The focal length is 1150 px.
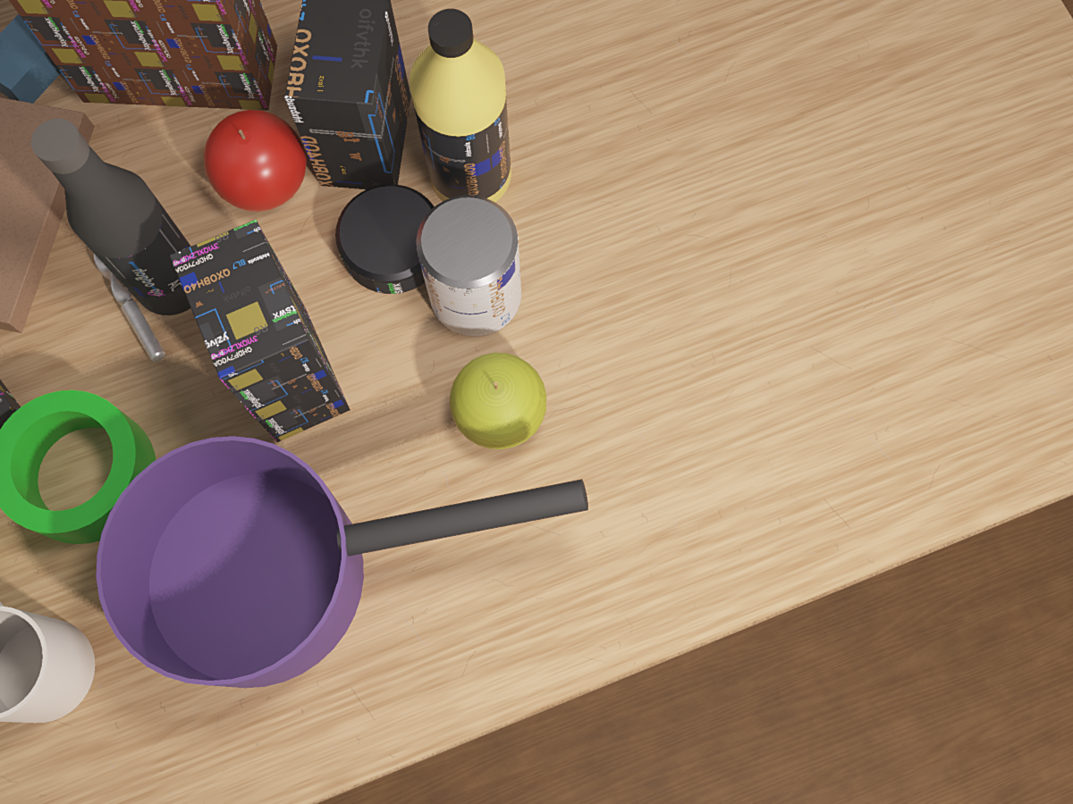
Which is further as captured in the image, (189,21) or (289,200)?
(289,200)

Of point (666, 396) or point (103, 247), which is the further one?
point (666, 396)

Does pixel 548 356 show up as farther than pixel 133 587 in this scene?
Yes

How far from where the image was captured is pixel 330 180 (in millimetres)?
955

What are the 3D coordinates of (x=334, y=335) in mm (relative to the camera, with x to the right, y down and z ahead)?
(-163, -54, 930)

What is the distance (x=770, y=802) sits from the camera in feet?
5.582

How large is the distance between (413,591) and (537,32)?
0.496m

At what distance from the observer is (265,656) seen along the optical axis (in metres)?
0.854

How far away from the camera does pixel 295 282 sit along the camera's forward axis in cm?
94.3

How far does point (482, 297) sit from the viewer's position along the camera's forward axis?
847mm

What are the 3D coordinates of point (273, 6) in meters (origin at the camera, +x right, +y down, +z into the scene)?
(-0.233, -0.350, 1.018)

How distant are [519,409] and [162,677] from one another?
1.086ft

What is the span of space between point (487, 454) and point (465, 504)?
0.408 ft

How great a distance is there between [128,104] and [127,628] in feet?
1.518

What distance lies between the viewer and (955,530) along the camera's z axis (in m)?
0.879

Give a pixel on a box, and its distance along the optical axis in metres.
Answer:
[350,91], 0.835 metres

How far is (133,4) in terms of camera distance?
0.852 metres

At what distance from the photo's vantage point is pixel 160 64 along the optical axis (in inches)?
36.55
